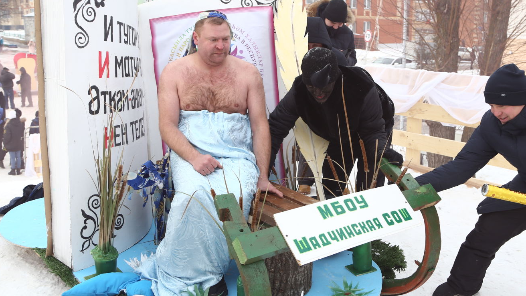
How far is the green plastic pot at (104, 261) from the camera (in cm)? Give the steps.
Endpoints: (107, 244), (107, 273)
True size ≈ 17.7 cm
Size in the image = 273 - 244 = 29 px
Focal length ≈ 500 px
Depth = focal length * true size / size in the image = 500 * 17.7 / 29 = 305.2 cm
